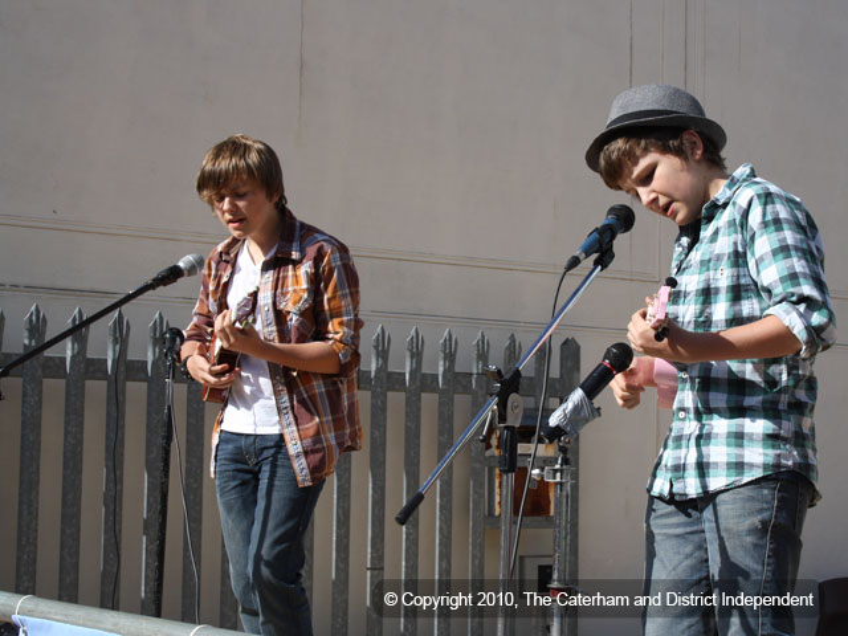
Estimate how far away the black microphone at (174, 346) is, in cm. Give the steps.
Edges: (176, 327), (169, 359)
Actual size parallel to the image plane ≈ 12.2 cm
Size in the image = √((176 − 169)² + (359 − 327)²) = 33 px
Focal length ≈ 970 px
Distance from the camera = focal length × actual size / size in the image = 970 × 12.2 / 33 = 358.6 cm
